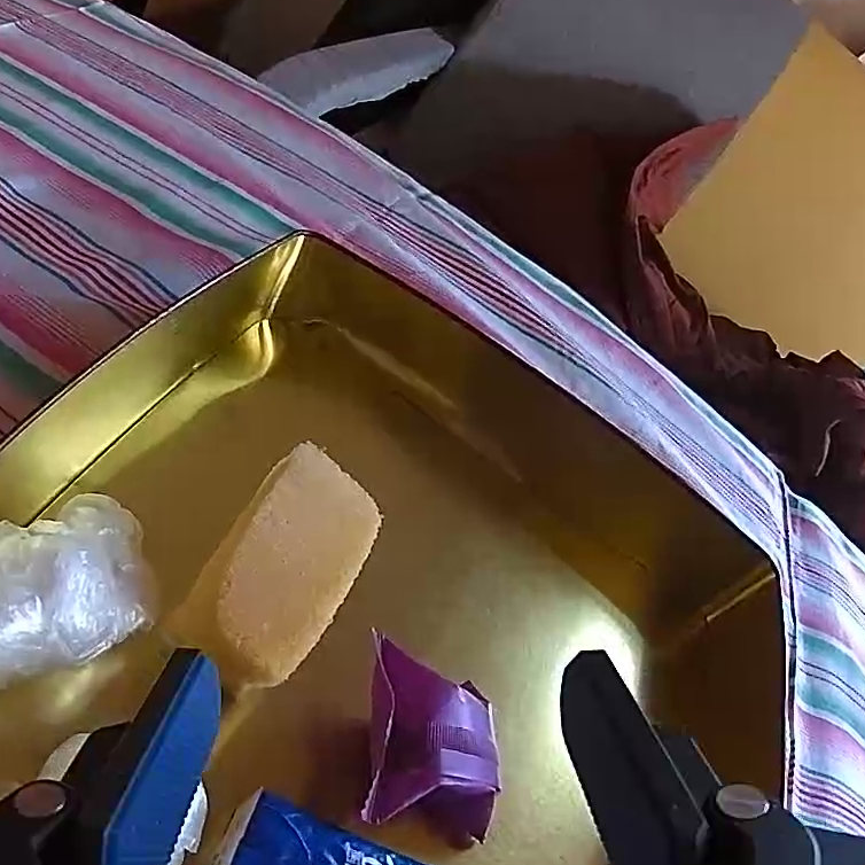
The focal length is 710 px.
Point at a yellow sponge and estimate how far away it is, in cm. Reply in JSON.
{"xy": [260, 605], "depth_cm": 17.6}
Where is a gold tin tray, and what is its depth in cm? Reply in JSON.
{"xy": [534, 538], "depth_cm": 31.3}
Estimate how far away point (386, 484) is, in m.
0.292
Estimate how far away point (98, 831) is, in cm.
7.0
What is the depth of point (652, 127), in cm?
82.4
